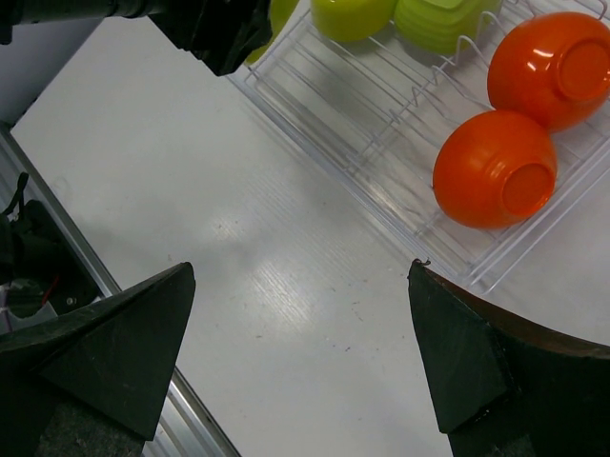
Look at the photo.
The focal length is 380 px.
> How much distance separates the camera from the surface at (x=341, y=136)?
46.4 cm
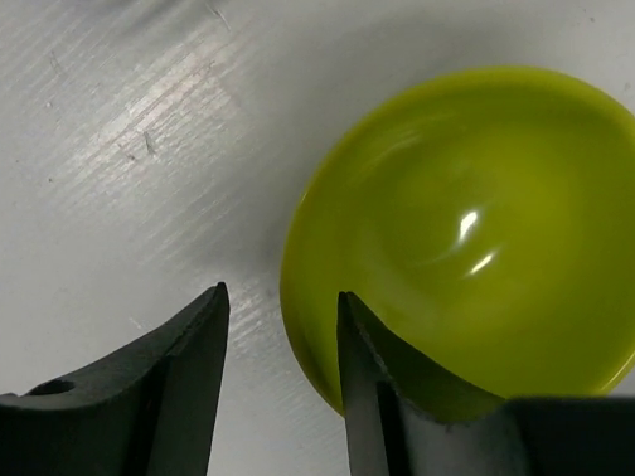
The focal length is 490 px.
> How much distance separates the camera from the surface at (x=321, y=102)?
17.4 cm
